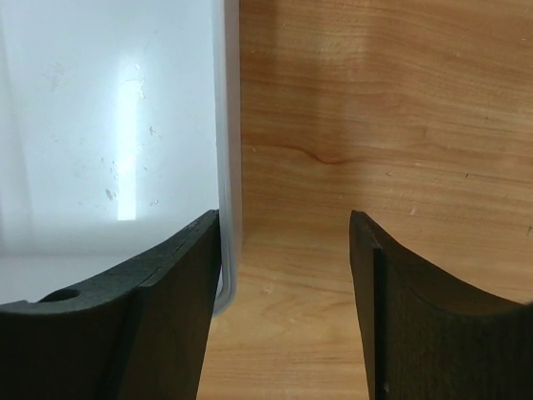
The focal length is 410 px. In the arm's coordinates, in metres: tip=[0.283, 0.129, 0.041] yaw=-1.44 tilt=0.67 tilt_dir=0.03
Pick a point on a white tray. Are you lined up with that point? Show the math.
White tray: at (71, 36)
Spot straight below the gripper: (284, 203)
Error right in the image ~ -0.076 m
Error up in the image ~ 0.066 m
Image right, in the arm's axes = (cos(yaw), sin(yaw)) = (cos(-1.44), sin(-1.44)) = (0.130, -0.991)
Image up, in the arm's axes = (-sin(yaw), cos(yaw)) = (0.991, 0.130)
Move = error right * image right + error up * image up = -0.076 * (0.130, -0.991) + 0.066 * (0.991, 0.130) = (0.056, 0.084) m
New position = tip + move = (0.283, 0.129) + (0.056, 0.084) = (0.339, 0.213) m
Length of the move = sqrt(0.056**2 + 0.084**2) = 0.101 m
Lined up (within 0.02 m)? 0.101 >= 0.02, so no
